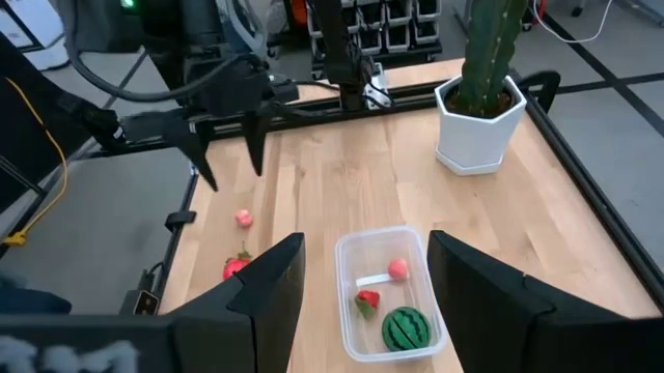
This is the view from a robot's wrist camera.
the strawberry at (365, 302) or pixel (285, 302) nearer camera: pixel (285, 302)
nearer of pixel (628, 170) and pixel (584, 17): pixel (628, 170)
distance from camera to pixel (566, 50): 2.25m
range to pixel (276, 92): 0.36m
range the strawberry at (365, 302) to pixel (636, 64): 2.56m
